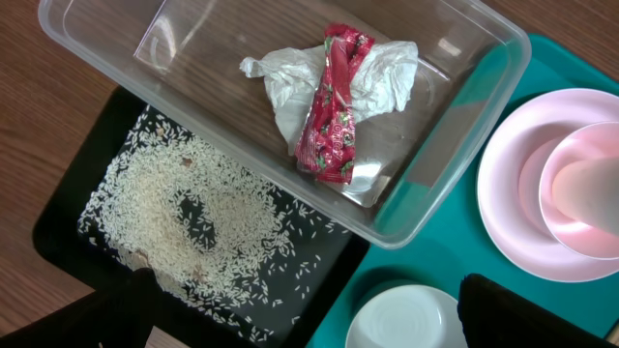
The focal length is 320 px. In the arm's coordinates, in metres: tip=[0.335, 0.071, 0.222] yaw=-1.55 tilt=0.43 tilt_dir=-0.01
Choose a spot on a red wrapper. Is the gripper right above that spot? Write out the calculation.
Red wrapper: pixel (325, 145)
Where the gripper would land: (306, 202)
Offset right in the image ~ 0.015 m
Offset up in the image ~ 0.055 m
Image right, in the arm's axes = (cos(yaw), sin(yaw)) = (cos(-1.55), sin(-1.55)) = (0.021, -1.000)
Image up, in the arm's axes = (-sin(yaw), cos(yaw)) = (1.000, 0.021)
Move = offset right * image right + offset up * image up = 0.015 * (0.021, -1.000) + 0.055 * (1.000, 0.021) = (0.055, -0.014) m
New position = tip + move = (0.335, 0.071) + (0.055, -0.014) = (0.390, 0.057) m
Distance to move = sqrt(0.055**2 + (-0.014)**2) = 0.057 m
Lined up (within 0.02 m)? 0.057 >= 0.02, so no
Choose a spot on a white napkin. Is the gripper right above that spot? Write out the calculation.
White napkin: pixel (291, 68)
Where the gripper would land: (306, 202)
Offset right in the image ~ -0.015 m
Offset up in the image ~ 0.118 m
Image right, in the arm's axes = (cos(yaw), sin(yaw)) = (cos(-1.55), sin(-1.55)) = (0.021, -1.000)
Image up, in the arm's axes = (-sin(yaw), cos(yaw)) = (1.000, 0.021)
Move = offset right * image right + offset up * image up = -0.015 * (0.021, -1.000) + 0.118 * (1.000, 0.021) = (0.118, 0.017) m
New position = tip + move = (0.335, 0.071) + (0.118, 0.017) = (0.453, 0.088) m
Distance to move = sqrt(0.118**2 + 0.017**2) = 0.119 m
Lined up (within 0.02 m)? 0.119 >= 0.02, so no
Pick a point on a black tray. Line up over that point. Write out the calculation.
Black tray: pixel (65, 249)
Where the gripper would land: (306, 202)
Offset right in the image ~ -0.243 m
Offset up in the image ~ -0.050 m
Image right, in the arm's axes = (cos(yaw), sin(yaw)) = (cos(-1.55), sin(-1.55)) = (0.021, -1.000)
Image up, in the arm's axes = (-sin(yaw), cos(yaw)) = (1.000, 0.021)
Move = offset right * image right + offset up * image up = -0.243 * (0.021, -1.000) + (-0.050) * (1.000, 0.021) = (-0.055, 0.242) m
New position = tip + move = (0.335, 0.071) + (-0.055, 0.242) = (0.280, 0.313) m
Distance to move = sqrt((-0.055)**2 + 0.242**2) = 0.248 m
Lined up already (within 0.02 m)? 0.248 >= 0.02, so no
